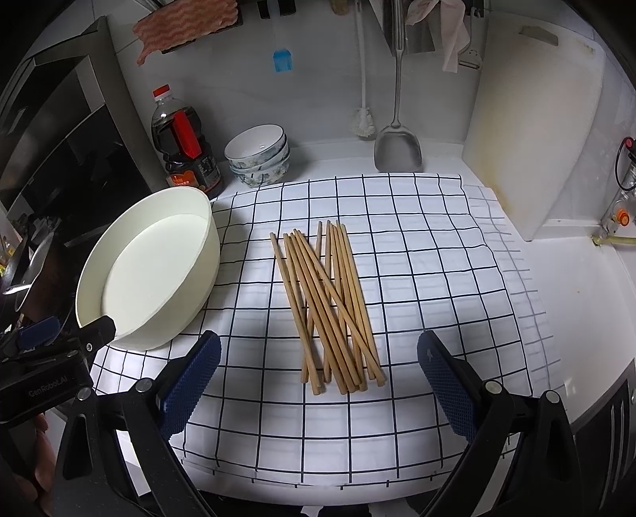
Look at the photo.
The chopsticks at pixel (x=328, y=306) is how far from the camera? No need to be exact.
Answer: 0.30 m
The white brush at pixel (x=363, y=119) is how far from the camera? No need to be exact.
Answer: 0.42 m
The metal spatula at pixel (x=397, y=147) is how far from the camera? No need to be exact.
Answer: 0.39 m
